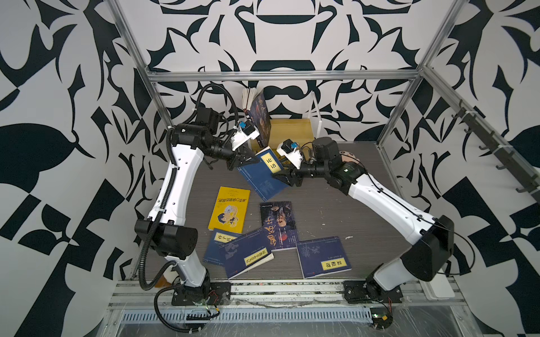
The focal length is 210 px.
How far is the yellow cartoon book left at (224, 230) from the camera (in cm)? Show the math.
Actual size ≈ 15.1 cm
Opposite edges: (207, 228), (242, 233)
Size in the image = sqrt((242 - 207)^2 + (233 - 228)^2) = 35 px
Depth = focal length * actual size / size in the image = 210 * 15.1 / 35 = 90.6 cm
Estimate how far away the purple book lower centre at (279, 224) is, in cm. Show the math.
Actual size ≈ 14.0 cm
Opposite edges: (263, 227), (295, 222)
Size in the image = sqrt((295 - 263)^2 + (227 - 222)^2) = 32 px
Depth = focal length * actual size / size in the image = 210 * 14.0 / 32 = 91.9 cm
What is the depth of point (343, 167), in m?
0.583
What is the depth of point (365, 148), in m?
1.239
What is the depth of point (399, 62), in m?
0.937
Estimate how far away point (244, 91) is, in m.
0.865
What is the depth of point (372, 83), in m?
1.017
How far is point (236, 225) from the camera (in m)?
0.908
